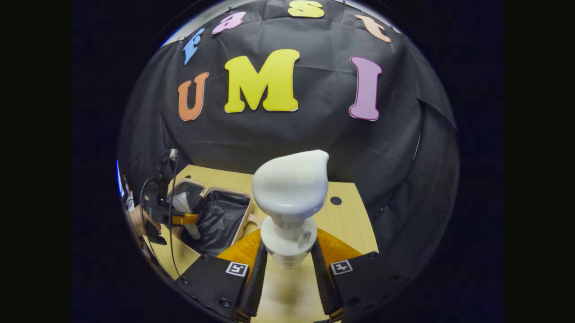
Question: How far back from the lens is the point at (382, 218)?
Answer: Approximately 92.3 centimetres

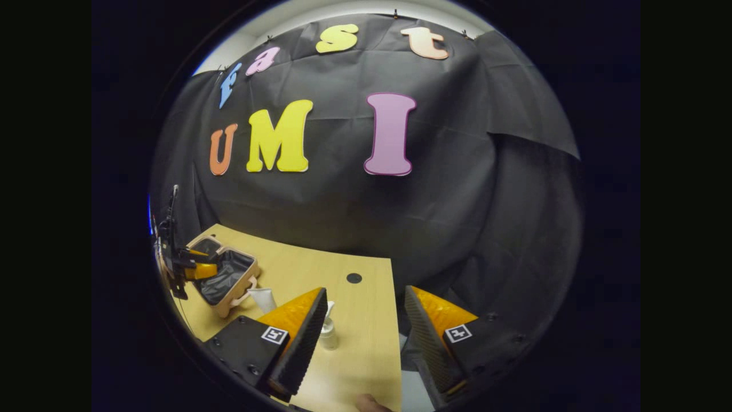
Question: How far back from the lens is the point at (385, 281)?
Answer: Approximately 63.9 centimetres

